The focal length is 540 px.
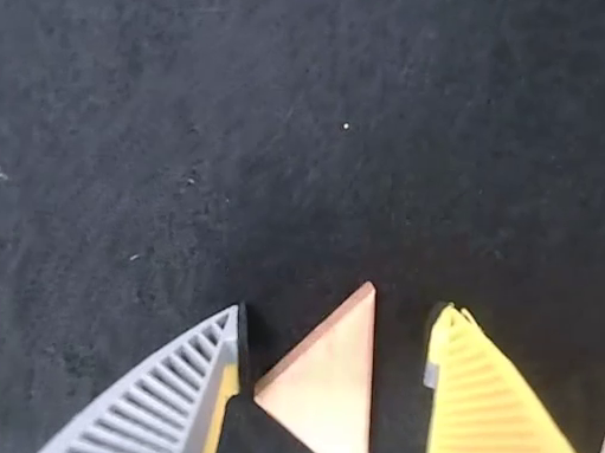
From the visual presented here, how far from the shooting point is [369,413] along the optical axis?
11.8 centimetres

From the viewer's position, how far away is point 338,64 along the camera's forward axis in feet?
0.344

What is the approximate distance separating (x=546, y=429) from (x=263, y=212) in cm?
6.2

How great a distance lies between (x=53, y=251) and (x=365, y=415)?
7.4cm

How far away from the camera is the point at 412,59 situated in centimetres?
10.5

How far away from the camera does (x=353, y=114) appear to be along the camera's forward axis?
0.350 ft

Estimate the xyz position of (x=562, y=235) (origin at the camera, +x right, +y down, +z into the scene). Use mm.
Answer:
(53, 2, 113)

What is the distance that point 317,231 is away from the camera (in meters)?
0.111

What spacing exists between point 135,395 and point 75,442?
13mm

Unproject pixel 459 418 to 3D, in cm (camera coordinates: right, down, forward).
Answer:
(2.6, 3.2, 9.1)

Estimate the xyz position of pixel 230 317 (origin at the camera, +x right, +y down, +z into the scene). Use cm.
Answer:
(-1.5, 1.9, 11.0)

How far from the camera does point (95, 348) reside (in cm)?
11.2

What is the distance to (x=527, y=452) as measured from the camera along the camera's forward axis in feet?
0.272

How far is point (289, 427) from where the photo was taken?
116 mm

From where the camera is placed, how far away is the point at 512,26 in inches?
4.14

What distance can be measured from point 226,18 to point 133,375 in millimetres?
69

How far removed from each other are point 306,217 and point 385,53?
35 millimetres

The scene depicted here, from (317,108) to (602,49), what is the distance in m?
0.054
